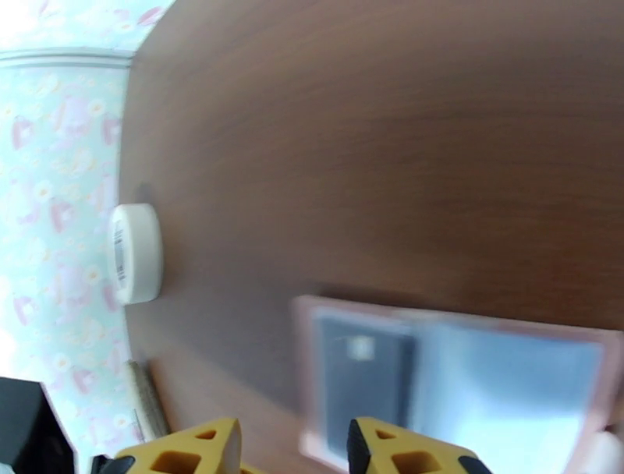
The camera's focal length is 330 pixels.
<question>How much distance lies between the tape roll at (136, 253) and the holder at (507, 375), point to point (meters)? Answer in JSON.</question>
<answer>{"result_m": 0.33}</answer>
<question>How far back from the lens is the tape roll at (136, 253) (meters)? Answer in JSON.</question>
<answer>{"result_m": 0.31}</answer>
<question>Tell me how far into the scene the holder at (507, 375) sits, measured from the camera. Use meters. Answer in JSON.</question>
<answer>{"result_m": 0.10}</answer>
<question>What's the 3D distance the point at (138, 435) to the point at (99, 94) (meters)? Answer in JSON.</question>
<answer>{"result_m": 0.70}</answer>
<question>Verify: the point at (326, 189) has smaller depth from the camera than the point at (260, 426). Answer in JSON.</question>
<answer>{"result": true}</answer>
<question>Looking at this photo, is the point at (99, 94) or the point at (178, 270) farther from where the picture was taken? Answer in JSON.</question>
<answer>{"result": "point at (99, 94)"}</answer>
